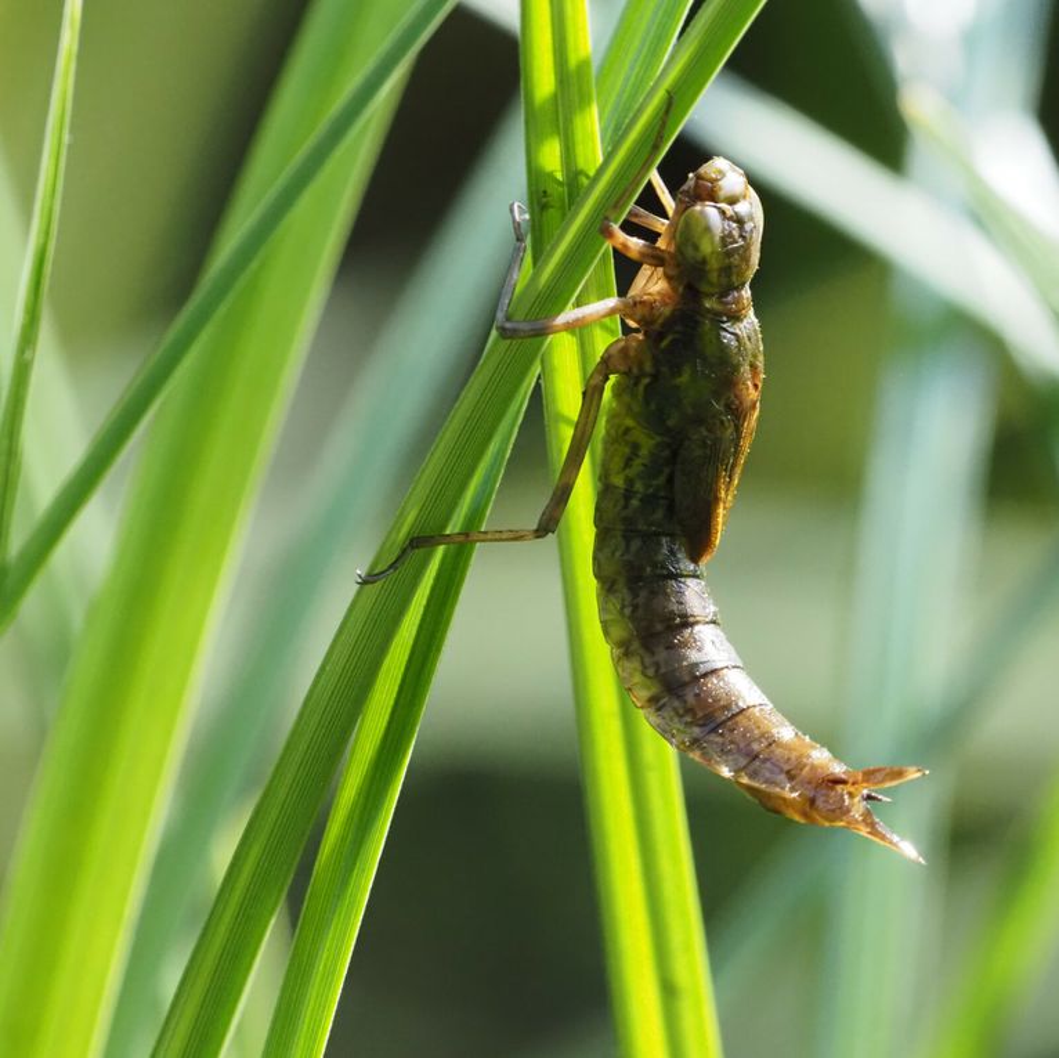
Operator: How far away from the viewer does the green and brown insect body sit? I need it in millimetres.
Robot: 99mm
